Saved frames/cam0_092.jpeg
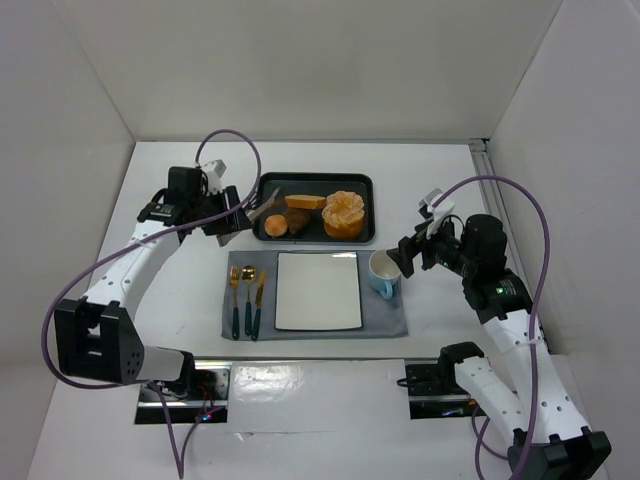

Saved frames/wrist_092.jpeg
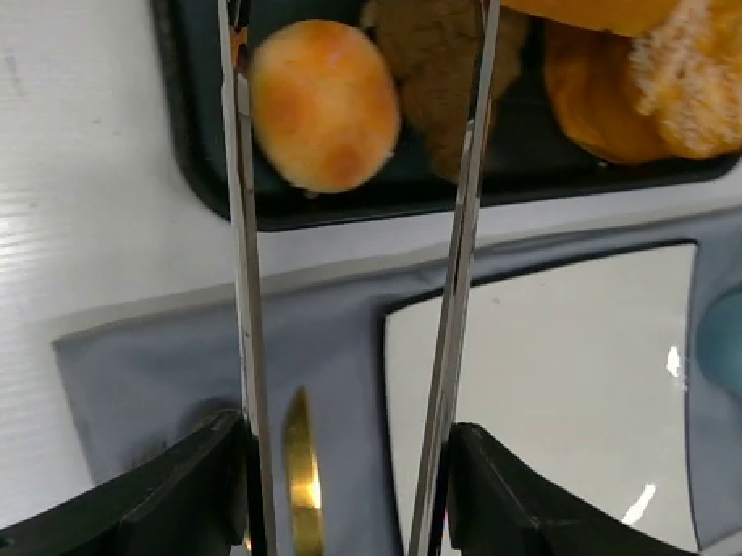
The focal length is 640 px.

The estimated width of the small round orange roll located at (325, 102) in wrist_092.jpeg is 6.1 cm.
